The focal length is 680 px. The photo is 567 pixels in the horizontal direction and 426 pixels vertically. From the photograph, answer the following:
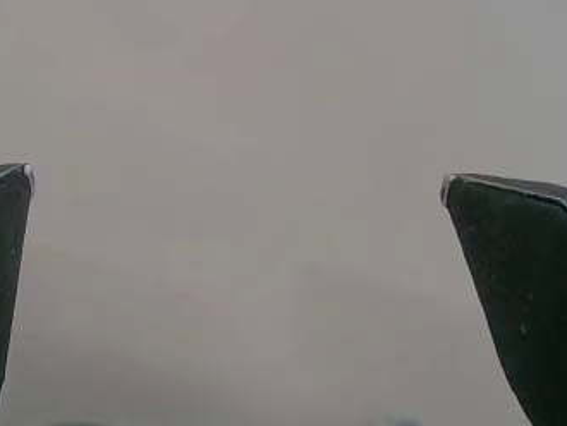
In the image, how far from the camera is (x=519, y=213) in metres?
0.087

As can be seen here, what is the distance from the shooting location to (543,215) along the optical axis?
0.082 m

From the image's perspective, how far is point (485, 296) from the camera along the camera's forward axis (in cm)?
9.8

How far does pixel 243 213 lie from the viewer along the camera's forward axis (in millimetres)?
139

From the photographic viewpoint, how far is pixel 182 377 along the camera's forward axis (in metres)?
0.102

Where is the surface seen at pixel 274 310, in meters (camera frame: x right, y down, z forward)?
(-0.002, 0.016, 0.119)

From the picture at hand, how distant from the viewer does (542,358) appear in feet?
0.278

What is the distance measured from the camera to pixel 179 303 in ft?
0.373

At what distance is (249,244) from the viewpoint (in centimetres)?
13.2

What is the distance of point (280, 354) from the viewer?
11.2cm
